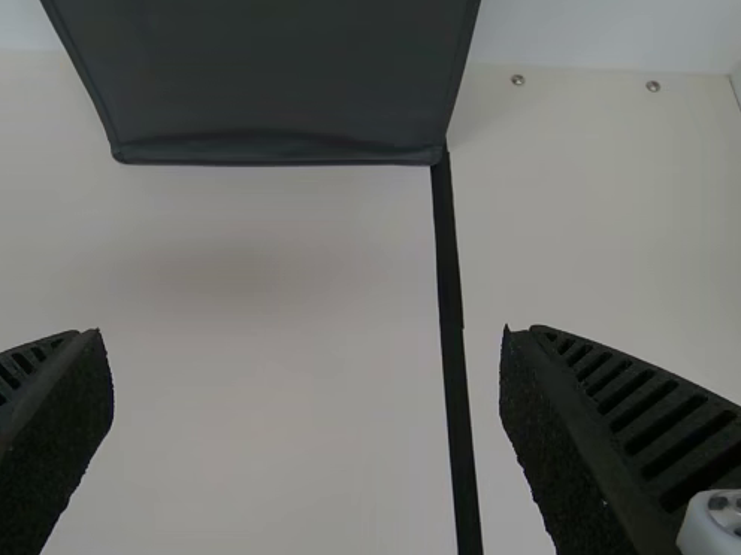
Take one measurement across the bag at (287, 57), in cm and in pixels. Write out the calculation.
Real span ≈ 28.9 cm
Edge pixels: (72, 57), (465, 57)
Span in pixels = 465 − 72 = 393 px
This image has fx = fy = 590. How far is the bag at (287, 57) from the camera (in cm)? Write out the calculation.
Depth = focal length × real span ÷ span in pixels = 590 × 28.9 ÷ 393 = 43.4 cm
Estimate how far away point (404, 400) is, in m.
0.443
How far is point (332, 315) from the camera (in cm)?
47.0
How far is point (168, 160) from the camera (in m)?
0.519
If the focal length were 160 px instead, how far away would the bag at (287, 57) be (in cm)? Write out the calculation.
Depth = focal length × real span ÷ span in pixels = 160 × 28.9 ÷ 393 = 11.8 cm
